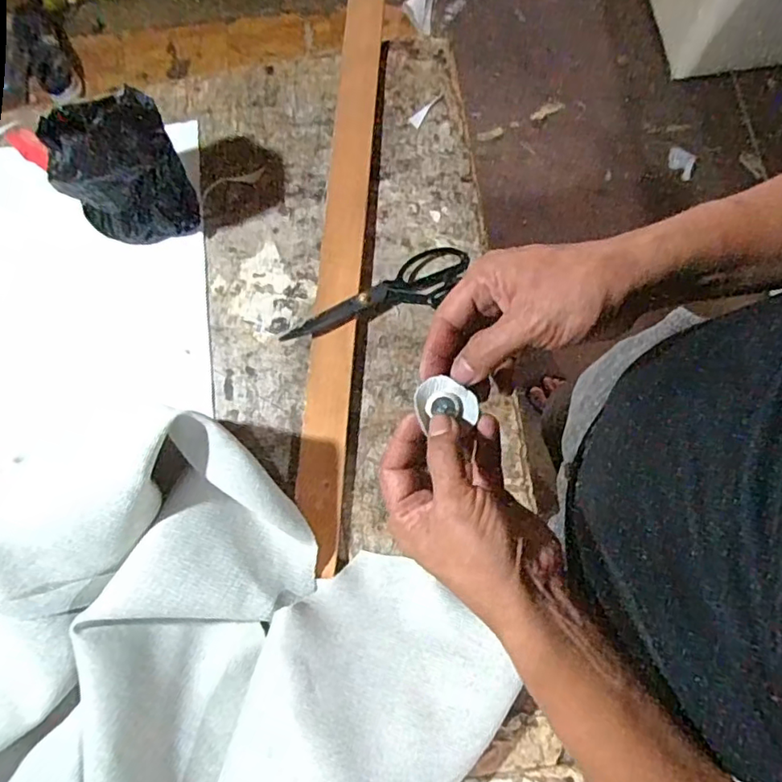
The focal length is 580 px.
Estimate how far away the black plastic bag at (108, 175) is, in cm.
62.1
